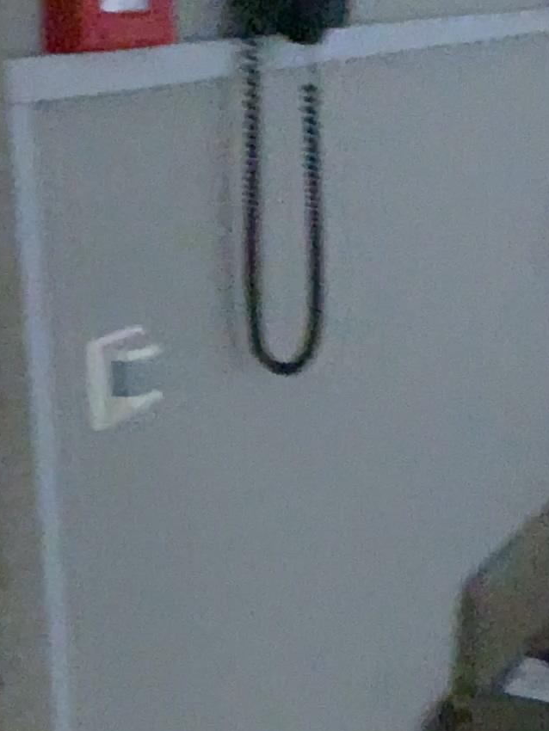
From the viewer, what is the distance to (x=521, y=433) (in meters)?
2.41

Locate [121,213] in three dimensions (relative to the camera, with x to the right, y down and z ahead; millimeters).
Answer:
(-137, -136, 1231)

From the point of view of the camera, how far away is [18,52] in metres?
1.05

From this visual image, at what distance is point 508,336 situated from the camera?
7.50ft

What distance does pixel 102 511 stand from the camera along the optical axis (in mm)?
1243

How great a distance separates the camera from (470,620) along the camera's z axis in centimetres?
217

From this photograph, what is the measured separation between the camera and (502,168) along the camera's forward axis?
85.6 inches

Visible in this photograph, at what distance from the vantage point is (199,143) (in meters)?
1.34

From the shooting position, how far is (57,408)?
3.86 feet

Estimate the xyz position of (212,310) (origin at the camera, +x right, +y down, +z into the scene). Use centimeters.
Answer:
(-6, -6, 141)

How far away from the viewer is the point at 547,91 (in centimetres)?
233

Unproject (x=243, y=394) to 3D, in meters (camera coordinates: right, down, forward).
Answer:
(-0.03, 0.03, 1.49)
